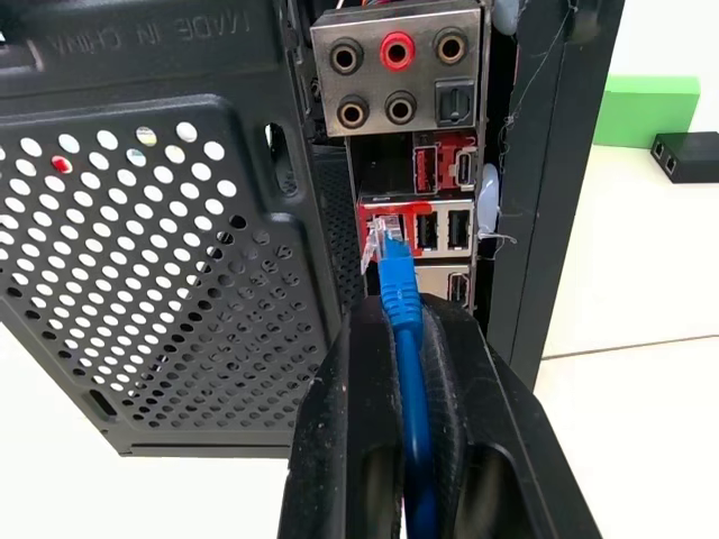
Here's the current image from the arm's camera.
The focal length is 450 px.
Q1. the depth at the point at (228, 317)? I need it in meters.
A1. approx. 0.151 m

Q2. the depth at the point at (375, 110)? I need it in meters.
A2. approx. 0.107 m

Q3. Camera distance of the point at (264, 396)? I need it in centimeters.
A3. approx. 17.7 cm

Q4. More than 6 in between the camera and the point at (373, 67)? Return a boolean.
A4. false

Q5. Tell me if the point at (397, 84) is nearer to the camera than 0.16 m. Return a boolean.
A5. true

